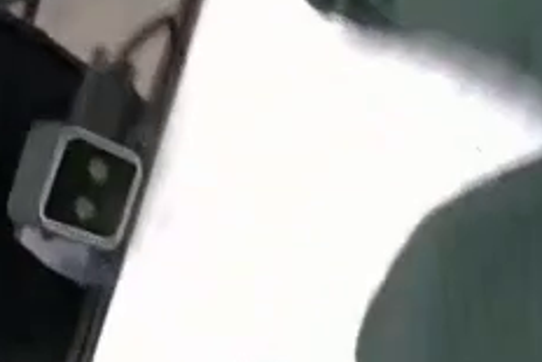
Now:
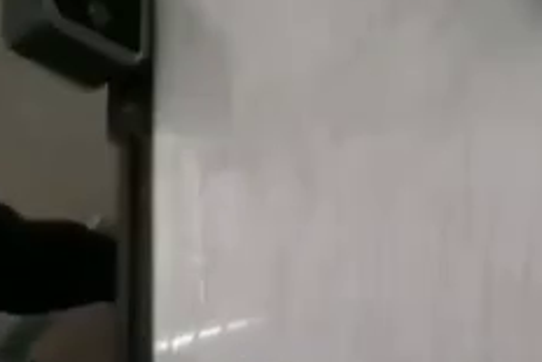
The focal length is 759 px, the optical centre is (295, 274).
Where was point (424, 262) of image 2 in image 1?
out of view
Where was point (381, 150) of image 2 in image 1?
out of view
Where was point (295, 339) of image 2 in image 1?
out of view
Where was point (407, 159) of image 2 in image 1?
out of view
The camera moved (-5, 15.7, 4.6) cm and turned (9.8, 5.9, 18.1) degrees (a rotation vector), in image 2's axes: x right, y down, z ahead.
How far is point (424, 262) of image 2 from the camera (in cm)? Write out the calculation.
Match in image 1: out of view, so can't triangulate
Depth by eye ≈ 22.7 cm
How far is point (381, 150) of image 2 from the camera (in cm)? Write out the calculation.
Match in image 1: out of view, so can't triangulate
Depth by eye ≈ 24.2 cm
